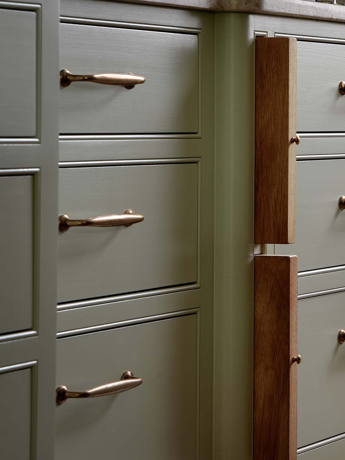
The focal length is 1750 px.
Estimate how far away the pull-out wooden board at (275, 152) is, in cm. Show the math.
Edge pixels: (276, 37), (275, 243)
Real span ≈ 37.0 cm
Span in the image = √((276 − 275)² + (243 − 37)²) = 206 px
Distance = focal length × real span / span in the image = 1750 × 37.0 / 206 = 314.3 cm
